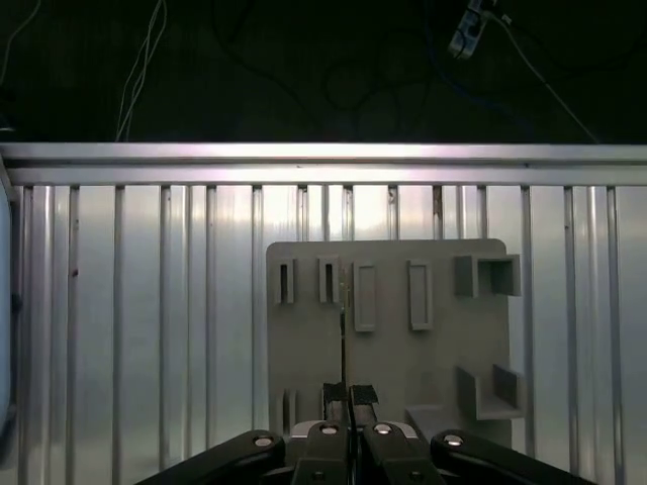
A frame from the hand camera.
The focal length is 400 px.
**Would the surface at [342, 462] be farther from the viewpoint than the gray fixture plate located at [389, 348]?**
Nope.

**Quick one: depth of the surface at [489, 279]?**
13.6in.

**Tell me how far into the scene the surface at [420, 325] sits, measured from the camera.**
13.0in.

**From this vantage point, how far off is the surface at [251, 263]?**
13.7in.

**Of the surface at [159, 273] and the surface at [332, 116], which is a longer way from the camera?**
The surface at [332, 116].

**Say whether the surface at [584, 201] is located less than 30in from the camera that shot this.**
Yep.

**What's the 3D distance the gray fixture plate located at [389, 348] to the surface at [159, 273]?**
8.2in.

